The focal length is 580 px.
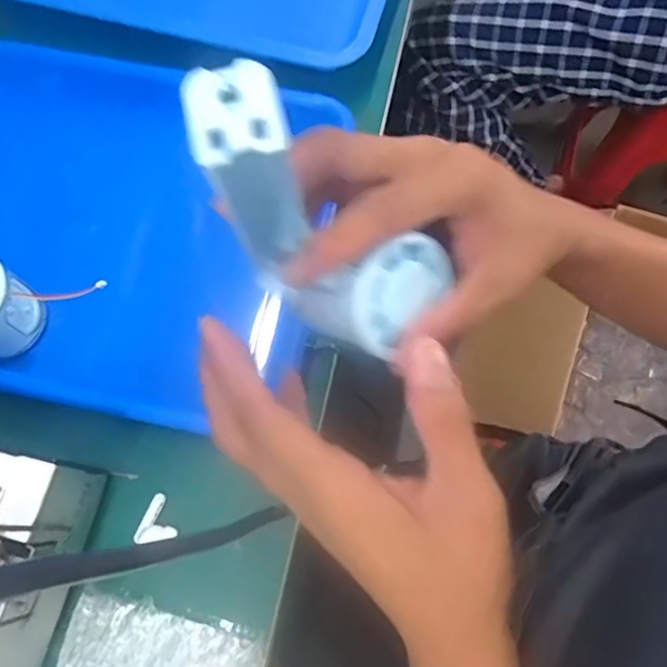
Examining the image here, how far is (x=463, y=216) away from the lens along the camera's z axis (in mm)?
255

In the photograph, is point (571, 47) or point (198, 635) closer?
point (198, 635)

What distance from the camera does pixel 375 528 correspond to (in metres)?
0.223

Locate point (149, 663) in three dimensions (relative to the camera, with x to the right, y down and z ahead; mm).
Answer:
(-104, 187, 327)

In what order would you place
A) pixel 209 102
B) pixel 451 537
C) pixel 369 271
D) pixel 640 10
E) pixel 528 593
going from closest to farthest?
pixel 209 102 → pixel 451 537 → pixel 369 271 → pixel 528 593 → pixel 640 10

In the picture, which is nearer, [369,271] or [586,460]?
[369,271]

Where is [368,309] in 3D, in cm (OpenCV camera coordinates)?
(1.5, -1.0, 24.3)

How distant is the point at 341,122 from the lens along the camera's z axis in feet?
1.386

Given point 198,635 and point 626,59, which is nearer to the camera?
point 198,635

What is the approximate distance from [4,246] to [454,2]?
0.664m

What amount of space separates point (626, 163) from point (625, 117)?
0.267 feet

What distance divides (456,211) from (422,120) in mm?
733

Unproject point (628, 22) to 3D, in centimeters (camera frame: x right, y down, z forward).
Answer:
(35.9, -37.8, 70.3)

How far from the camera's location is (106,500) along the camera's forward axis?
1.145ft

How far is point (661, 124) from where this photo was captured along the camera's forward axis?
83.4 centimetres

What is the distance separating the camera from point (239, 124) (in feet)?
0.548

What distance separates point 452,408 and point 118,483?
233 mm

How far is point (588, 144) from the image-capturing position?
4.216 feet

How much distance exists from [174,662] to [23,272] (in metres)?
0.293

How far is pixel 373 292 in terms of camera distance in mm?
241

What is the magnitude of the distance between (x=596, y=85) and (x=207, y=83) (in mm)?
761

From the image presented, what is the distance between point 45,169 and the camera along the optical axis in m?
0.446

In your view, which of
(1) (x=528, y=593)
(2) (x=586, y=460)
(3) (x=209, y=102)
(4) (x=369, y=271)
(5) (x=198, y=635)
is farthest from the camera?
(2) (x=586, y=460)
